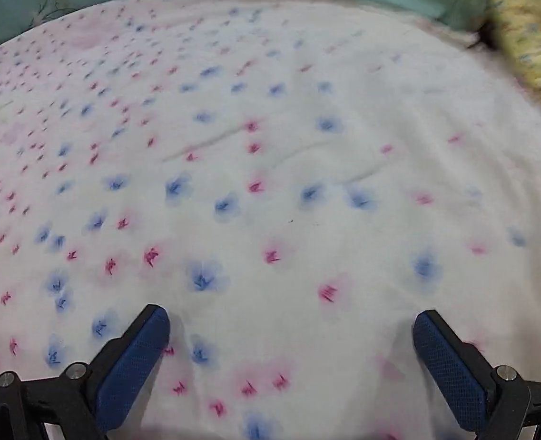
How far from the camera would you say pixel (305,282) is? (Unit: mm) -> around 113 millimetres
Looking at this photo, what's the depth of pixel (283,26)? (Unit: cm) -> around 29.5 centimetres
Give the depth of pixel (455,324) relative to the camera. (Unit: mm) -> around 100 millimetres
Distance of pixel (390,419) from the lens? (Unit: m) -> around 0.078 metres
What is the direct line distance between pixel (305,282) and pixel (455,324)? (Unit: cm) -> around 6.8 centimetres
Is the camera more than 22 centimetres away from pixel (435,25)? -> yep
